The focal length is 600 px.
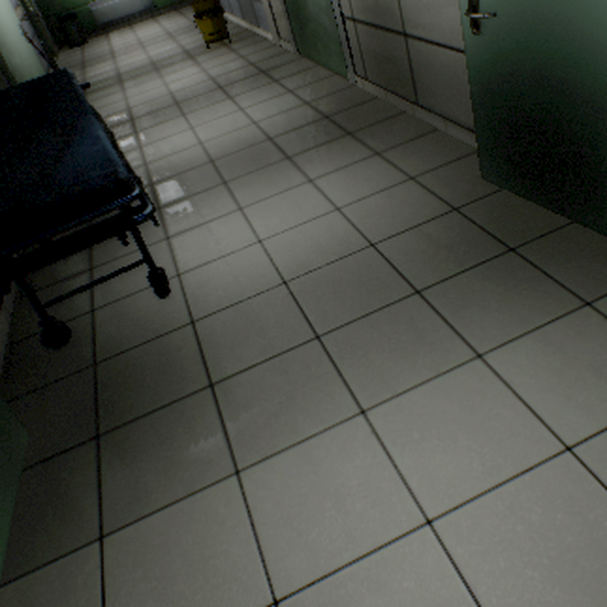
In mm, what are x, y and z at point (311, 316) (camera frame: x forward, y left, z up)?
(2809, -38, -46)

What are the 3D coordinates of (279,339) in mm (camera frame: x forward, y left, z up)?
(2744, 106, -146)

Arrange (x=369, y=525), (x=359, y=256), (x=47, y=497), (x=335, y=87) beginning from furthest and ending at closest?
(x=335, y=87), (x=359, y=256), (x=47, y=497), (x=369, y=525)

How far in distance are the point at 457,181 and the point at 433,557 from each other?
2.22 m

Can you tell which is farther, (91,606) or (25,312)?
(25,312)

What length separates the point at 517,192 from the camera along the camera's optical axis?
305 centimetres

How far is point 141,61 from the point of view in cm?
862

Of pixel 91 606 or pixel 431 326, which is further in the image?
pixel 431 326

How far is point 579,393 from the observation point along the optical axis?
2080 millimetres

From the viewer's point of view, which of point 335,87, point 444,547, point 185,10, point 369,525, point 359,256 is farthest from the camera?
point 185,10

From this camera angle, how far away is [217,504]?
215 cm

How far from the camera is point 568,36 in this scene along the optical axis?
2.24m

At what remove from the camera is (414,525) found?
1.89m

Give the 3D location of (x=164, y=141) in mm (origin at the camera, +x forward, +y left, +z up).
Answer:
(5374, 1261, 1493)

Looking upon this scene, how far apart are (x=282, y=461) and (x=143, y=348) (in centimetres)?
109

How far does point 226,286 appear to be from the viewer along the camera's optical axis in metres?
3.20

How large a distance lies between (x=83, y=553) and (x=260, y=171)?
111 inches

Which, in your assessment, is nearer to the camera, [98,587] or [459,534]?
[459,534]

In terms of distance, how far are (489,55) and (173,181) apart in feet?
8.66

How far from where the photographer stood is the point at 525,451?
6.46 feet

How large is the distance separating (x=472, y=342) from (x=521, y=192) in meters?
1.06

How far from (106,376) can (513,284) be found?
1.90 m

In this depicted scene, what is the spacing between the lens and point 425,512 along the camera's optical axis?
191cm
